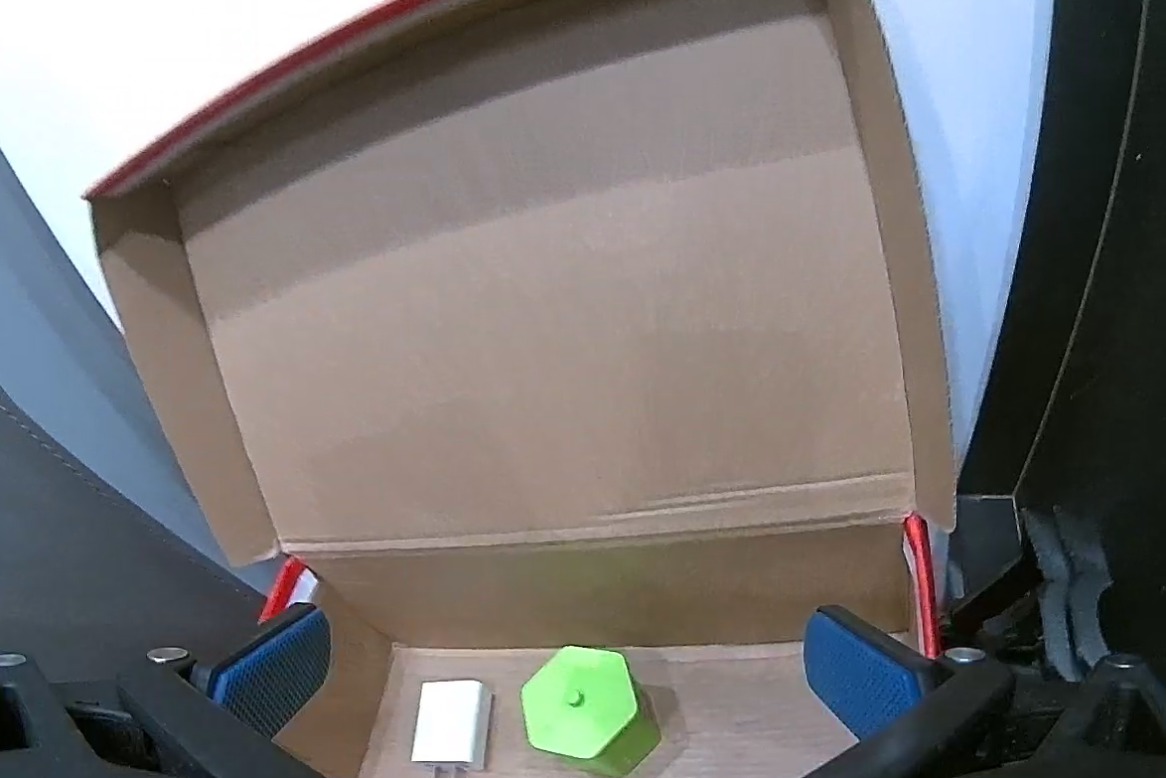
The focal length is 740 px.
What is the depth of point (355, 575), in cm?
36.1
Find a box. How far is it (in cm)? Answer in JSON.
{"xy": [529, 306], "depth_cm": 25.7}
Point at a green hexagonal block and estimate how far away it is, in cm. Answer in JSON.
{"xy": [584, 710], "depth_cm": 30.2}
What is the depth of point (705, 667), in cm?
34.1
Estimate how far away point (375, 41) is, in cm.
21.2
